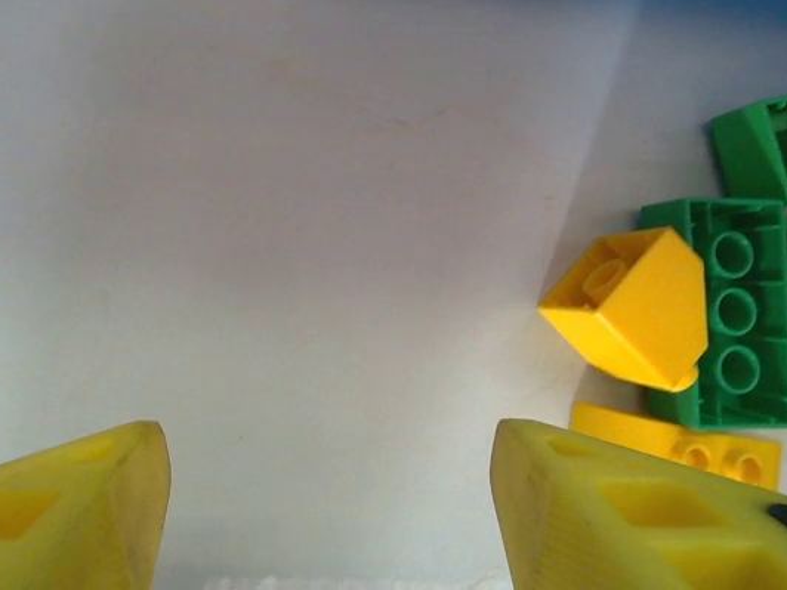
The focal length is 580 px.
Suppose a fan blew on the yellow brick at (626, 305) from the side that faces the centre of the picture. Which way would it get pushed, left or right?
right
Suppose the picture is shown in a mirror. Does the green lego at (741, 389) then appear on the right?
no
